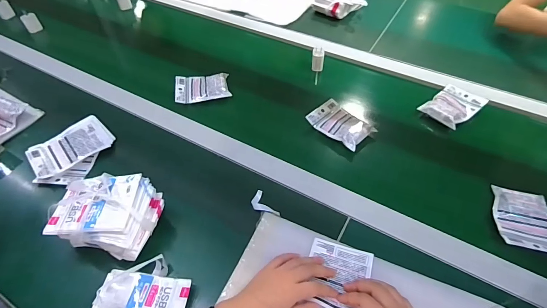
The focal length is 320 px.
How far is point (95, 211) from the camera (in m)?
0.507
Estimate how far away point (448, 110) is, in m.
0.735
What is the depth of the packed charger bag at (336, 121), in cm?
71.1
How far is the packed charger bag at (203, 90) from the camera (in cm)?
80.1
